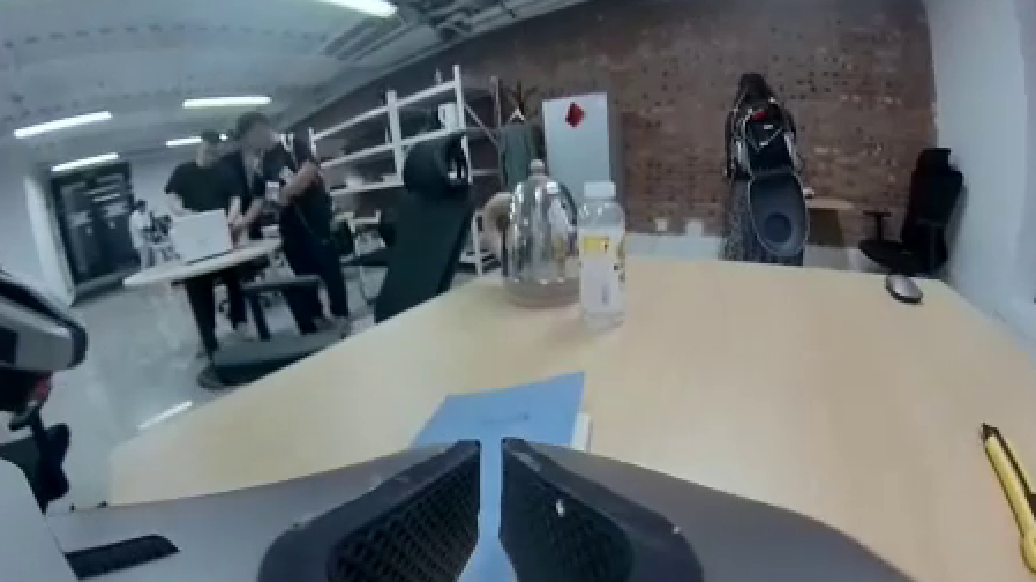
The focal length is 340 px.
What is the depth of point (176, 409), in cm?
146.3
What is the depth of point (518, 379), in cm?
38.1
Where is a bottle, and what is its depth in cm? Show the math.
Position in the image: (603, 225)
Edges: (601, 181), (601, 326)
Apparent size = 326 − 181 = 145 px
Physical size ≈ 19.7 cm
Depth = focal length × physical size ÷ apparent size = 340 × 19.7 ÷ 145 = 46.2 cm
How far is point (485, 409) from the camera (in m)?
0.312
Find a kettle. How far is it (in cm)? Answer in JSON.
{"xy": [543, 262], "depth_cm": 56.1}
